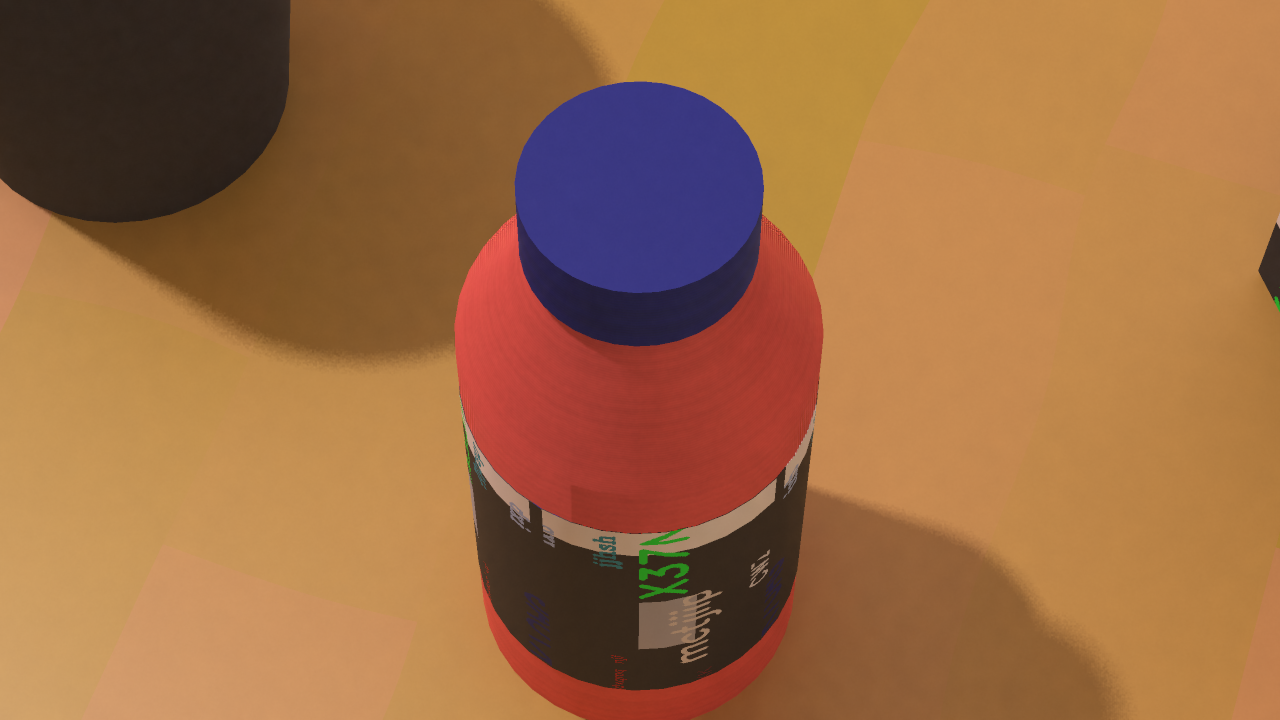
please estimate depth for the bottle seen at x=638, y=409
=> 36.0 centimeters
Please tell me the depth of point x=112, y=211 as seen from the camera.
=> 47.7 centimeters
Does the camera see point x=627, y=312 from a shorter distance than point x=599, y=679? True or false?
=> True
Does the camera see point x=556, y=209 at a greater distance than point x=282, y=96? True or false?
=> False
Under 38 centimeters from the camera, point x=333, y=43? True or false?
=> False
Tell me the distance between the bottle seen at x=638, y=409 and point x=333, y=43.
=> 16.0 centimeters
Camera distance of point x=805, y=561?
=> 45.2 centimeters
